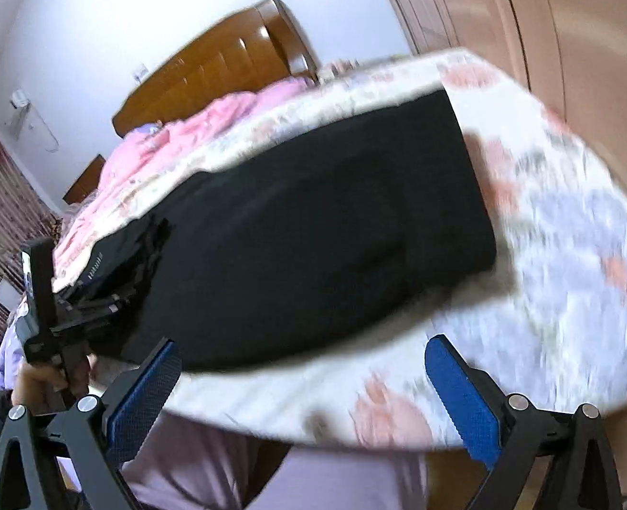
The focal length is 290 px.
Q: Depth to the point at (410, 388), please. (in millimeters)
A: Around 129 mm.
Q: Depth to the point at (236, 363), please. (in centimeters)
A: The camera is 18.3 cm from the point at (236, 363).
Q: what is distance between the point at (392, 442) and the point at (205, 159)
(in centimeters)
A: Just about 60.1 cm.
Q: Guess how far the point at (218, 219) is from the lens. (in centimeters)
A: Around 29.8 cm.
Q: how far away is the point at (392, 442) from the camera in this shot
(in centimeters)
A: Its depth is about 11.4 cm.
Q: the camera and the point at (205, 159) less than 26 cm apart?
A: no
